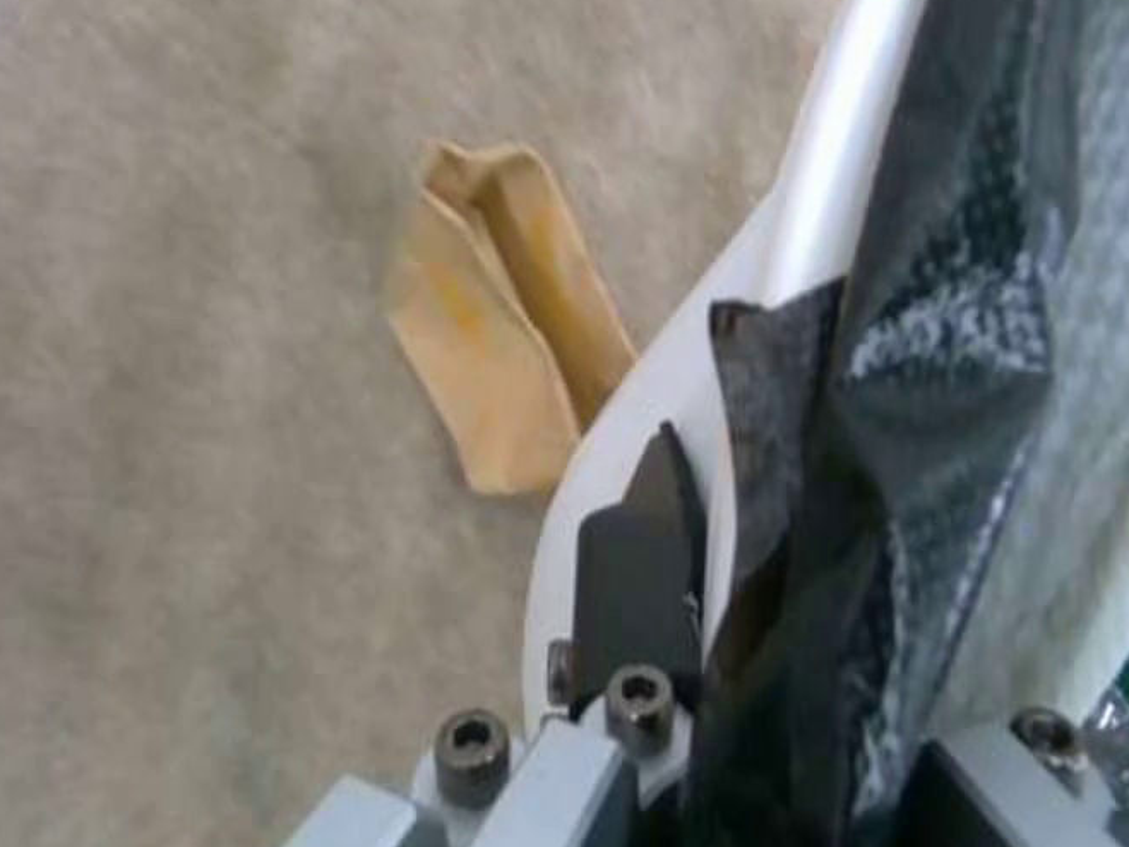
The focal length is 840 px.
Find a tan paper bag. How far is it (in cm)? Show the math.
Position in the image: (504, 321)
Endpoints: (410, 358), (594, 267)
Size in the image = √((594 − 410)² + (358 − 267)²) = 205 px
Physical size ≈ 12.5 cm
Depth = focal length × physical size / size in the image = 840 × 12.5 / 205 = 51.2 cm
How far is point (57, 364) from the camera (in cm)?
44.0
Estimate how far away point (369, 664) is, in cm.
49.4
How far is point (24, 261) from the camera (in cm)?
43.8
